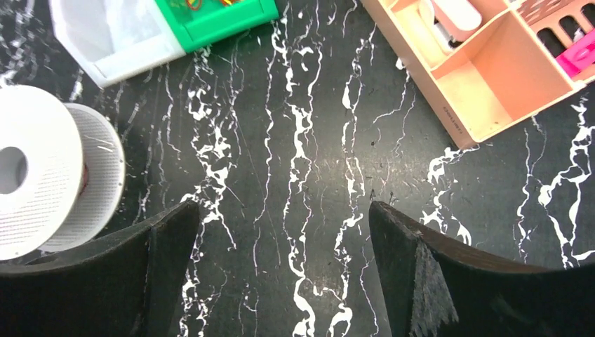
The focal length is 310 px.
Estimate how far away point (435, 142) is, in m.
0.327
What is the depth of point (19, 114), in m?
0.348
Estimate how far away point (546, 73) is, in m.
0.241
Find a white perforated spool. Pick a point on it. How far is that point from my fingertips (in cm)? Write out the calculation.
Where the fingertips would meet: pixel (281, 207), depth ≈ 14.9 cm
White perforated spool: pixel (38, 126), depth ≈ 34.1 cm
Forward = object depth - fingertip depth = 34.1 - 14.9 = 19.2 cm
Right of the fingertips ≈ -28.7 cm
Down from the fingertips ≈ -6.9 cm
Total distance = √(forward² + right² + down²) = √(19.2² + (-28.7)² + (-6.9)²) = 35.2 cm
